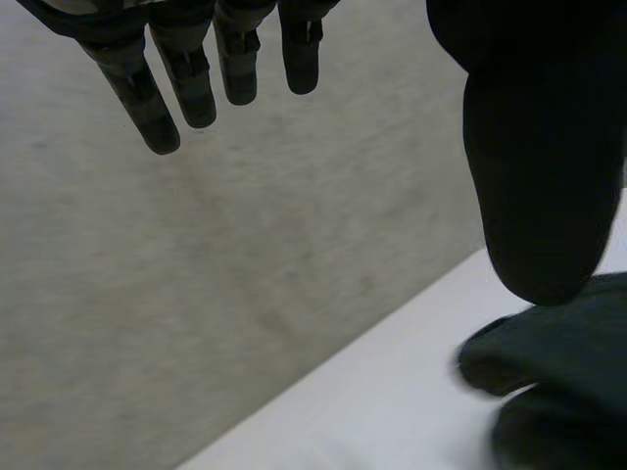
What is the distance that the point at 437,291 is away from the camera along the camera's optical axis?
2.242 feet

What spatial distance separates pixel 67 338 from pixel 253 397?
273 mm

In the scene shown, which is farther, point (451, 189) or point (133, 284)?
point (451, 189)

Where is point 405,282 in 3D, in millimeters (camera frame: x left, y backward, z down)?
(-168, -716, 82)

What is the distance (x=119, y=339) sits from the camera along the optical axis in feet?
1.75

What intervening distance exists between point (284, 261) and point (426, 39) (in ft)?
1.88

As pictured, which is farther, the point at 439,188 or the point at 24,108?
the point at 439,188

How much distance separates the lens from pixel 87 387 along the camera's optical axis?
1.679 feet

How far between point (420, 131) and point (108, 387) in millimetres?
698

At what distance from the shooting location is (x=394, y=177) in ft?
2.42

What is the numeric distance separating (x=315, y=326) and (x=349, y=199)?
0.23 m

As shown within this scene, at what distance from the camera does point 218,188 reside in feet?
2.01

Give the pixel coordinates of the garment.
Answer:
[568, 392]

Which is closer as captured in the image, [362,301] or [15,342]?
[15,342]

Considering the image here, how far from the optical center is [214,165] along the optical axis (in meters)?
0.61

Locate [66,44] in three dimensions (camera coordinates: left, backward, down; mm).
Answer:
(363, -557, -284)

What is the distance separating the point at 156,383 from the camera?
54.3 cm

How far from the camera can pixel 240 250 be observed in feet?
2.01
